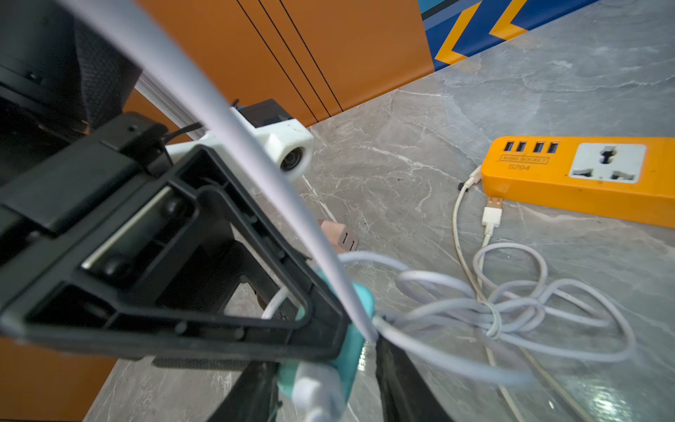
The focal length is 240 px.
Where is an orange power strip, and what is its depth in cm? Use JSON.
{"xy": [598, 176], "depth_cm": 17.4}
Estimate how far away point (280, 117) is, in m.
0.15
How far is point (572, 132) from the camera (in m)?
0.23
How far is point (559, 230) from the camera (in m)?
0.19
